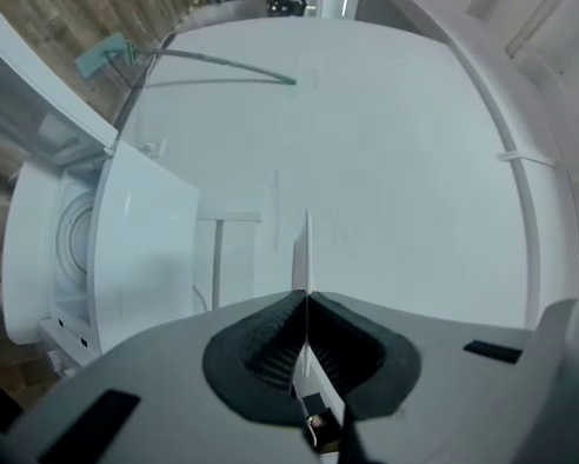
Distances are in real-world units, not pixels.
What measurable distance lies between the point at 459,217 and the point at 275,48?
1.103 meters

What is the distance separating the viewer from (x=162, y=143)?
575 millimetres

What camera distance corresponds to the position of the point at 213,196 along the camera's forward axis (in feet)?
1.768

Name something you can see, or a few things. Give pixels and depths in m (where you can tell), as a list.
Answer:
- plate (307, 240)
- microwave (148, 249): 0.294 m

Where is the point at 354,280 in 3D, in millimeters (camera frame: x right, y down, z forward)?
(187, 146, 496)

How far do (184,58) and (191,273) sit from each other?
1097mm

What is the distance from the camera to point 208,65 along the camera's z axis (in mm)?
603

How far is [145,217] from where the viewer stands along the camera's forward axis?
0.281m

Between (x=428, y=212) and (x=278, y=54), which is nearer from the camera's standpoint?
(x=428, y=212)

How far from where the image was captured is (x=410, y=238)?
0.495 metres

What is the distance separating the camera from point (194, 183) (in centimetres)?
54.7

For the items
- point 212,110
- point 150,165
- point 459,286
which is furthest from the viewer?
point 212,110

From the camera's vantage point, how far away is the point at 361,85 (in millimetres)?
552

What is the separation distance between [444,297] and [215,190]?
2.752 feet

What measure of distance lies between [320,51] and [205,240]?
967 millimetres

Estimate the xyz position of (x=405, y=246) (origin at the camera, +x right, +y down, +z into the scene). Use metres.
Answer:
(0.359, 0.055, 0.494)

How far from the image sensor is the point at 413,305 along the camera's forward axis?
476 mm
